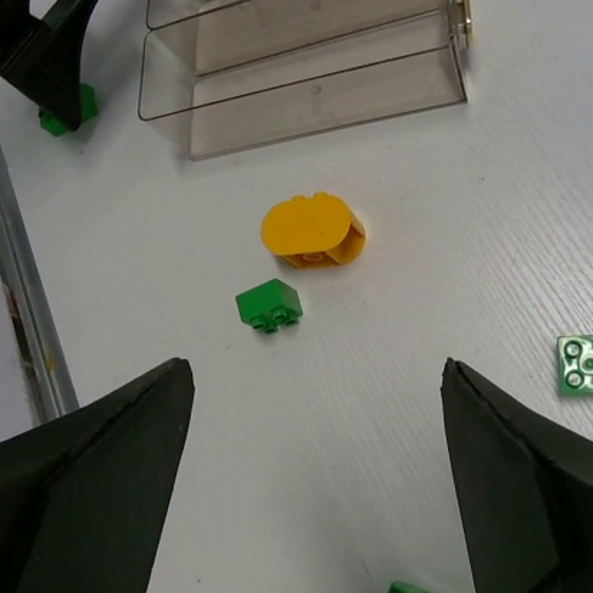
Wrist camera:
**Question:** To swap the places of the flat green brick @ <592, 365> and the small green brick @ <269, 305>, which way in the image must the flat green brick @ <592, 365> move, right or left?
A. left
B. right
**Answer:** A. left

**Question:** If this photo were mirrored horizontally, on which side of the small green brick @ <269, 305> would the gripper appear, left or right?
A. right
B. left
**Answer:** B. left

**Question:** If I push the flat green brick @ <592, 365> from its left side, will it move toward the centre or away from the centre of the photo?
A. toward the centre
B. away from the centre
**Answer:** B. away from the centre

